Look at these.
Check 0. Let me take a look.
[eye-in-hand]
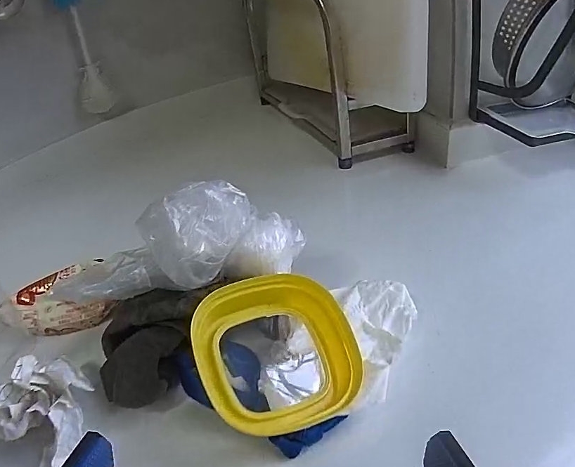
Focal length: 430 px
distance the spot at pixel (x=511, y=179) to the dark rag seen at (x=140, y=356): 0.338 metres.
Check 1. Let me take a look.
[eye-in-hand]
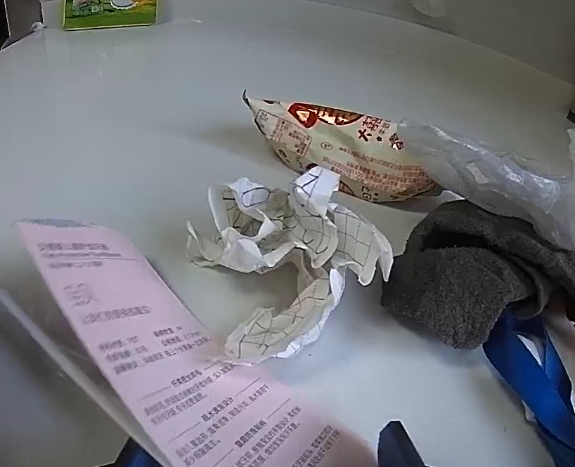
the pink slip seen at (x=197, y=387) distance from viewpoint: 0.117 metres.
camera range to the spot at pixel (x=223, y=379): 0.124 metres.
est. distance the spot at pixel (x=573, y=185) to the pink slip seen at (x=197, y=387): 0.142 metres.
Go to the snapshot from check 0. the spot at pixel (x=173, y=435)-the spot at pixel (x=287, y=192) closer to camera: The spot at pixel (x=173, y=435).
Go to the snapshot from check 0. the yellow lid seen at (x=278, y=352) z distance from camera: 0.224 metres.
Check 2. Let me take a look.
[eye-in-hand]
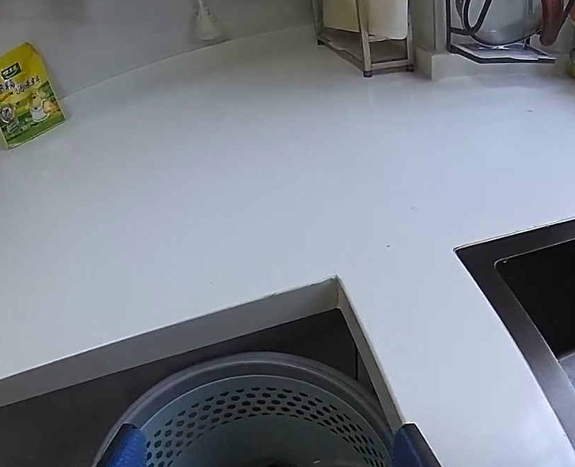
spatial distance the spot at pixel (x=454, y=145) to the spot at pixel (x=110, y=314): 0.376 metres.
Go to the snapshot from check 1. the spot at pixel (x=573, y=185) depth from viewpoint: 0.127 metres.
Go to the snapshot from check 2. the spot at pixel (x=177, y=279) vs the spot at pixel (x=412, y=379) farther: The spot at pixel (x=177, y=279).
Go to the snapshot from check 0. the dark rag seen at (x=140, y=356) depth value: 0.204 metres.
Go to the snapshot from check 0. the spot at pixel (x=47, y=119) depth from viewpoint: 0.461 metres.
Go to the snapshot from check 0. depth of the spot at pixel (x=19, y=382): 0.181 metres.
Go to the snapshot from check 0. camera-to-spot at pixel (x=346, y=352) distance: 0.188 metres.
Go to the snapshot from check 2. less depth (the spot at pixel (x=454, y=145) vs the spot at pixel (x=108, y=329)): The spot at pixel (x=108, y=329).
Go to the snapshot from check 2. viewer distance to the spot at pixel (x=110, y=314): 0.319 metres.
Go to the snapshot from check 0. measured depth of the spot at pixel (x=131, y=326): 0.218 metres.
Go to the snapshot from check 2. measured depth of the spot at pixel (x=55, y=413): 0.345 metres.
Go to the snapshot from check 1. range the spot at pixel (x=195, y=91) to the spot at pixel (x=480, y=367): 0.254 metres.
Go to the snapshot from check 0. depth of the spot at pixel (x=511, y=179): 0.357 metres.
